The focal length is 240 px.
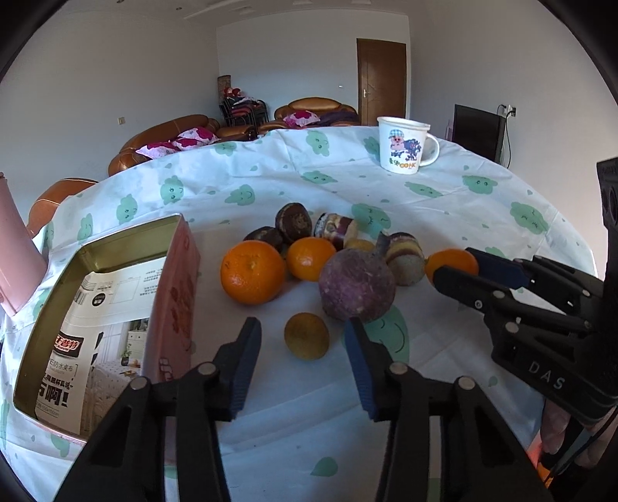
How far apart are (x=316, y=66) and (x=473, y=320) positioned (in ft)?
14.944

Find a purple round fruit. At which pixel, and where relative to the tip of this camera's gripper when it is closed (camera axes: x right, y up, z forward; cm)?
(357, 285), offset (3.1, 2.3, 0.0)

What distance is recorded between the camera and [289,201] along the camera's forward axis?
0.977 ft

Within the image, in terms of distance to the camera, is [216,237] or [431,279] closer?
[431,279]

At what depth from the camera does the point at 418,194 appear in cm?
31.3

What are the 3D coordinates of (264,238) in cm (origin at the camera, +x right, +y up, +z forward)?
(-3.3, 2.2, 20.0)

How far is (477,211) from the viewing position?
27.2 centimetres

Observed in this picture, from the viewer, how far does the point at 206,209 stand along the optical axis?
30.0 centimetres

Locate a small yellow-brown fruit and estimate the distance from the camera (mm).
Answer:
(306, 336), 129 mm

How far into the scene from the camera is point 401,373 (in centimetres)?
7.0

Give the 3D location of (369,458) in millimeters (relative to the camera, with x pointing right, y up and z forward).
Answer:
(34, -99, 87)

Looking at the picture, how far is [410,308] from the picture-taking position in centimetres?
16.0

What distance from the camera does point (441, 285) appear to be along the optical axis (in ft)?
0.424

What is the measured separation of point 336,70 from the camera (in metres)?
3.062

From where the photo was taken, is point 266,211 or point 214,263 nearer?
point 214,263

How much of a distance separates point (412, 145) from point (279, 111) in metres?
3.935

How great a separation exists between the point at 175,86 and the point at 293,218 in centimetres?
386.3

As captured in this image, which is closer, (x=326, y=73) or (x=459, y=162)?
(x=459, y=162)

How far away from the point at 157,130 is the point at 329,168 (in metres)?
2.954

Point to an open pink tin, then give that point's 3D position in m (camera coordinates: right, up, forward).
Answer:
[176, 294], at (-0.086, -0.020, 0.144)
